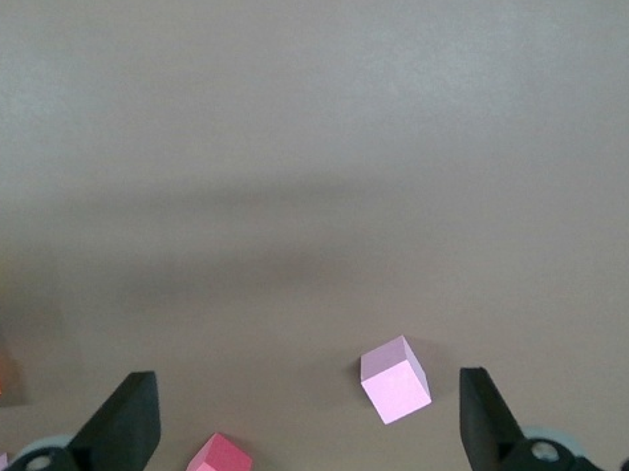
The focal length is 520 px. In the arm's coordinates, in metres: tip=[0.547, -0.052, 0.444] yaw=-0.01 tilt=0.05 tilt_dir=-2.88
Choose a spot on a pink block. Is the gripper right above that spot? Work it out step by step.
Pink block: at (396, 386)
Spot straight below the gripper: (351, 190)
Offset right in the picture: about 0.050 m
Offset up in the picture: about -0.216 m
Picture right, in the arm's axes = (cos(yaw), sin(yaw)) = (cos(-0.01), sin(-0.01)) = (1.000, -0.010)
Picture up, in the arm's axes = (-sin(yaw), cos(yaw)) = (0.010, 1.000)
Move = offset right * picture right + offset up * picture up = 0.050 * (1.000, -0.010) + (-0.216) * (0.010, 1.000) = (0.048, -0.216) m
Target = tip + move = (0.547, -0.052) + (0.048, -0.216) = (0.595, -0.268) m
Length of the move = sqrt(0.048^2 + (-0.216)^2) = 0.221 m
Lined up (within 0.02 m)? 0.221 >= 0.02, so no
